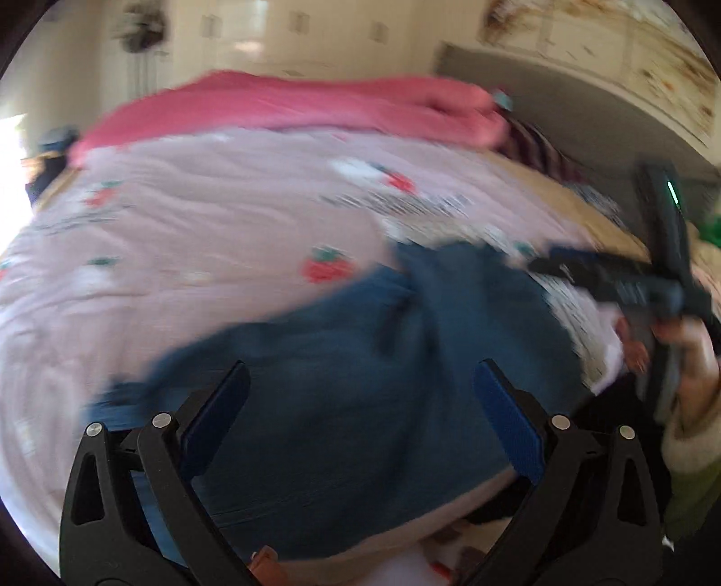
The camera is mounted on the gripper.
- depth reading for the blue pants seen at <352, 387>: 20 centimeters
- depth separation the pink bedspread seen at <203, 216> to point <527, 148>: 56 centimeters
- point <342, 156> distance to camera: 55 centimeters
